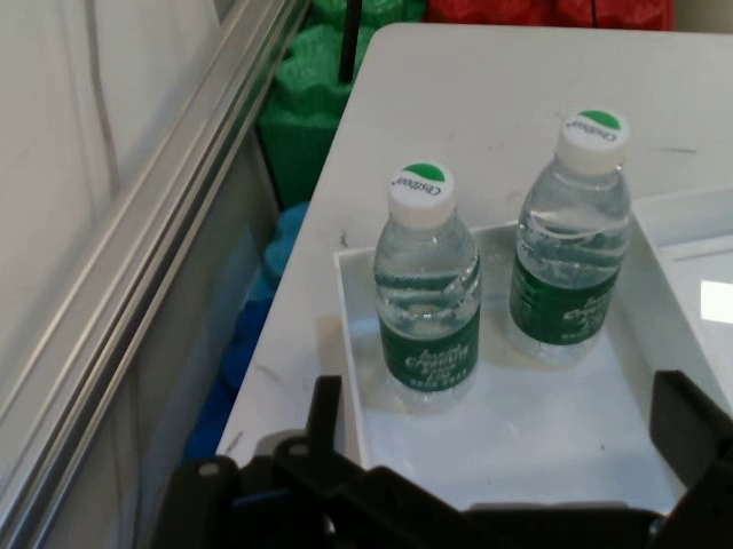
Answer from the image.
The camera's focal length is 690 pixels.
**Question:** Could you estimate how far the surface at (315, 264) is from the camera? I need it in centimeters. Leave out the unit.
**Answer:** 54.9

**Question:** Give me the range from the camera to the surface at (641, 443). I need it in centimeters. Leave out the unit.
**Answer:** 42.6

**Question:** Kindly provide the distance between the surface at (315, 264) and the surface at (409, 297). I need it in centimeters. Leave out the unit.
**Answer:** 20.0

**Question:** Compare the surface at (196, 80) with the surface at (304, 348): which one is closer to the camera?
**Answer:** surface at (304, 348)

